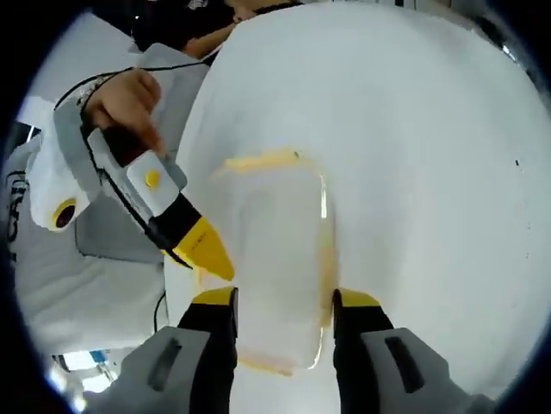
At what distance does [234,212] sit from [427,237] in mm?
225

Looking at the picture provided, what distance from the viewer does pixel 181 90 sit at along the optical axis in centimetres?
29.0

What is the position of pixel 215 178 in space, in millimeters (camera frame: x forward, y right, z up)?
(241, -93, 45)

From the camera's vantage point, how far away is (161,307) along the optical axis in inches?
9.90

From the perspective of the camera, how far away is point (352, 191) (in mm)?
178

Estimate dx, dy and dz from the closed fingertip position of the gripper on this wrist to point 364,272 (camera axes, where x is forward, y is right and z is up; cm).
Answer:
(3.5, 7.2, -0.8)

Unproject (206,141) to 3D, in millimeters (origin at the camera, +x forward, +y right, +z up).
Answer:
(260, -122, 110)

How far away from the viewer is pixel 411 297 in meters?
0.139

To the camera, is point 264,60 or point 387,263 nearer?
point 387,263

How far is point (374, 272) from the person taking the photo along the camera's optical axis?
0.523 feet

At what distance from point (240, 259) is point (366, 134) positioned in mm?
208

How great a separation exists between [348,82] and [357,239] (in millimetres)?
206

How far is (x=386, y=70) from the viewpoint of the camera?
0.175 metres

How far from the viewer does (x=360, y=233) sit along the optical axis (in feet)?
0.558

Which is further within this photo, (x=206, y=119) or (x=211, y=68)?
(x=211, y=68)

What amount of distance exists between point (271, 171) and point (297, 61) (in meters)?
0.201

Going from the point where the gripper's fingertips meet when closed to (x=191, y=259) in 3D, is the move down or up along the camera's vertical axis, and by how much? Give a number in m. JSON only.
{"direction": "up", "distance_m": 0.030}

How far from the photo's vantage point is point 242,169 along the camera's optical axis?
0.227 meters

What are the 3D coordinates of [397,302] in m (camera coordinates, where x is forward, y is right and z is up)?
(0.144, 0.120, -0.096)

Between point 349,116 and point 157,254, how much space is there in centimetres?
36.5

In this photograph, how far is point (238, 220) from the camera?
21.9cm

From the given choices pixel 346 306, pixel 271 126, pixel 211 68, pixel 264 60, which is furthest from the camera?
pixel 211 68

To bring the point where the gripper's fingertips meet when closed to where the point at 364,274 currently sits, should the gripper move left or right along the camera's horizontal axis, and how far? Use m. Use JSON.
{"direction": "right", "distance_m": 0.072}

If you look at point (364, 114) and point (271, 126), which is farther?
point (271, 126)

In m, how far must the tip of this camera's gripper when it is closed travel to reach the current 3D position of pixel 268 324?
0.106

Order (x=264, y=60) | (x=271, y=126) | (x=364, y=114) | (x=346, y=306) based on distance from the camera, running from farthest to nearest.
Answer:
(x=264, y=60) > (x=271, y=126) > (x=364, y=114) > (x=346, y=306)

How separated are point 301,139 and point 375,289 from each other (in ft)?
0.609
